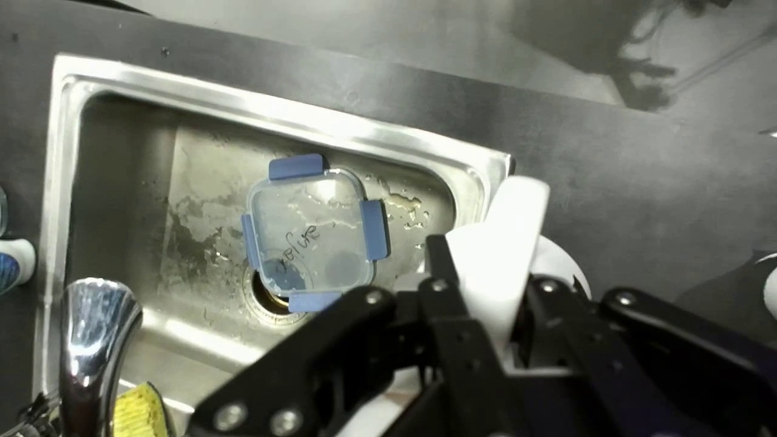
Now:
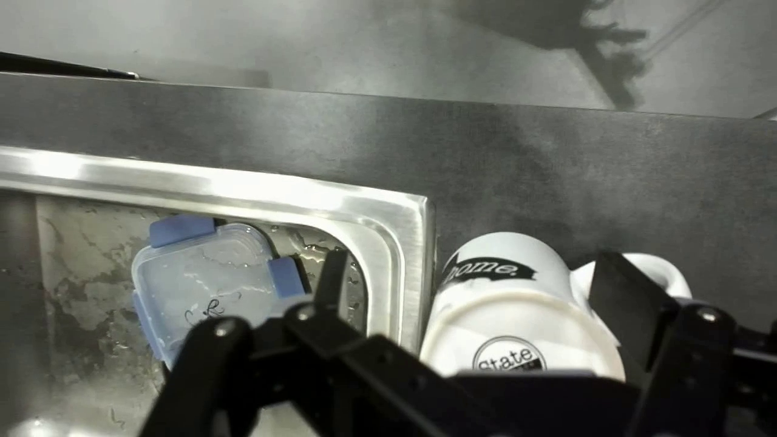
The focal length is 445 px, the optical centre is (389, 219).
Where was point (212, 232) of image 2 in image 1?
[319, 173]
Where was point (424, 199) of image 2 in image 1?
[508, 156]
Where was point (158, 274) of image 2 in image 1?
[266, 202]
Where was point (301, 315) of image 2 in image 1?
on the gripper
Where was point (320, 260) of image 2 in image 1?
[400, 207]
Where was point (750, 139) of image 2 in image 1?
[736, 142]
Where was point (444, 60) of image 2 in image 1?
[492, 70]
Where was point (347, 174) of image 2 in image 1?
[457, 133]
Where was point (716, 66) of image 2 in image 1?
[732, 108]
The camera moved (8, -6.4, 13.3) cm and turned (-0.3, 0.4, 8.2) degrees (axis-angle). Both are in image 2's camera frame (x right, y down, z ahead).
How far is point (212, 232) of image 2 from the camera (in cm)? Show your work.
In image 1: (319, 173)
Lens distortion: small
Corrected for the turn = (319, 173) rotated by (0.3, -0.4, -8.2) degrees = (310, 181)
Parallax in x = 310 - 212 = 98 px
Pixels from centre = 310 - 389 = -79 px
Depth = (focal length * move right - pixels from centre * move ahead) / parallax = (445 * 8 - (-79) * 13.3) / 98 = (3560 - (-1050.7)) / 98 = 4610.7 / 98 = 47.0 cm
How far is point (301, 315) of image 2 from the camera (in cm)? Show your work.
In image 1: it moves with the camera, so can't triangulate
Depth ~ 11.1 cm
